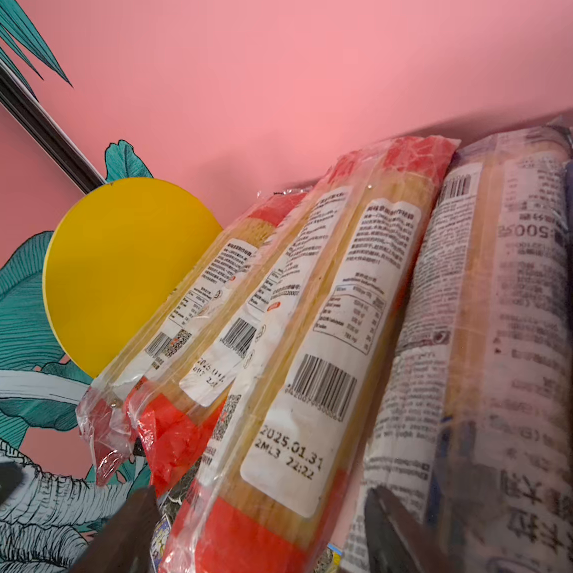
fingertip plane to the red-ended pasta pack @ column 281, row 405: 5.4 cm.
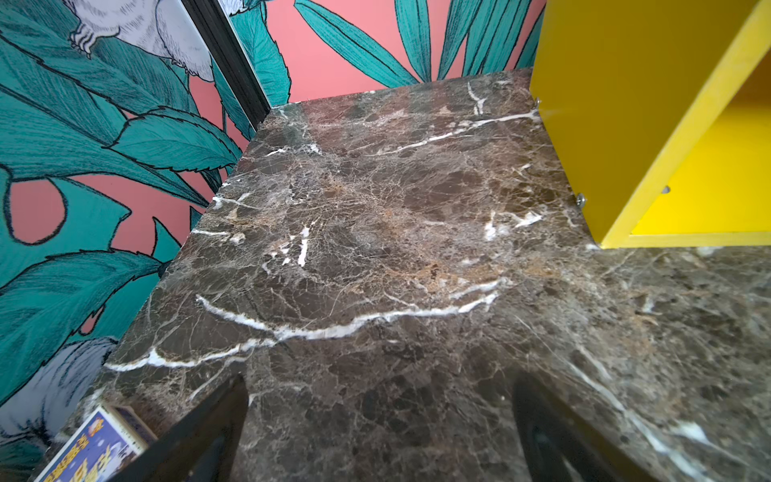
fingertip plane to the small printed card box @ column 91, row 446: 1.9 cm.
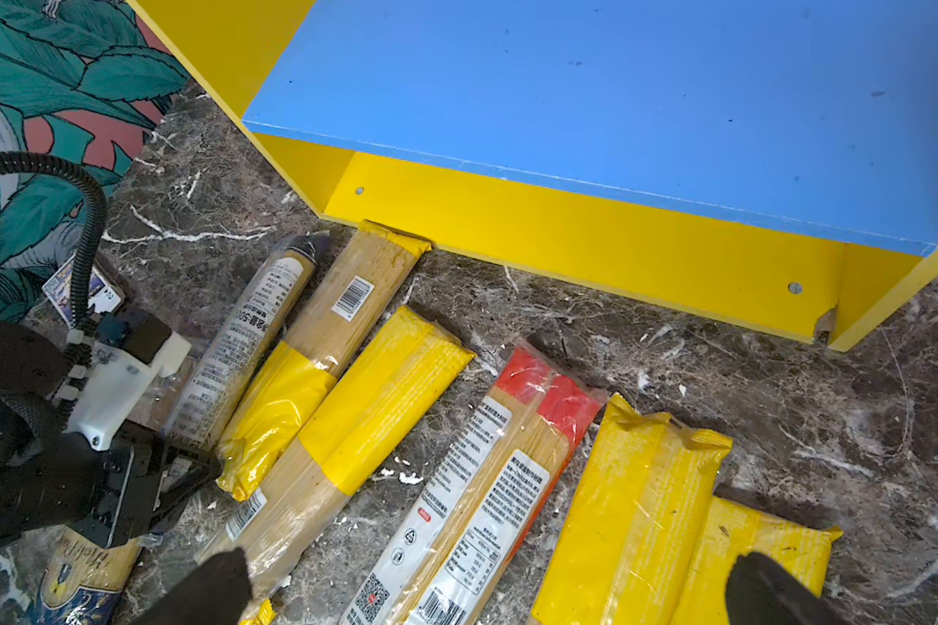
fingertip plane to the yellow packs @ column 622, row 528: 16.6 cm.
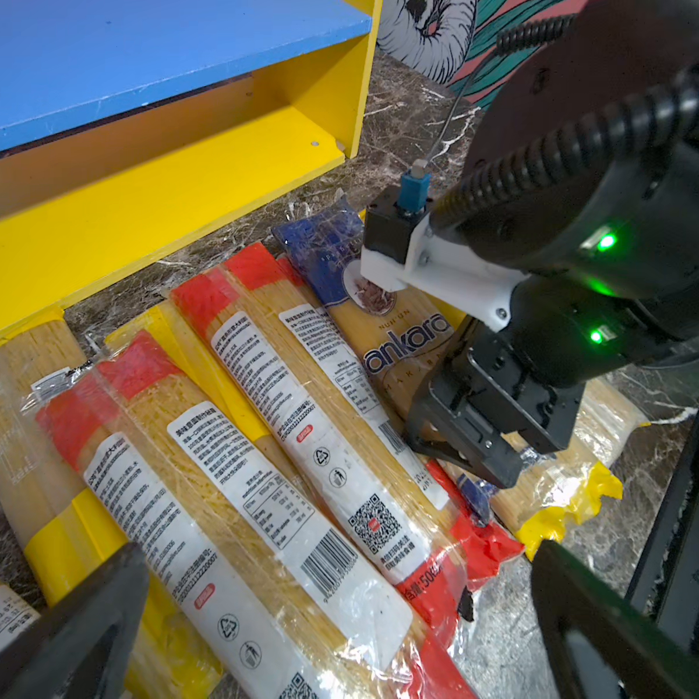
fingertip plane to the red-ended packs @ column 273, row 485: 10.0 cm.
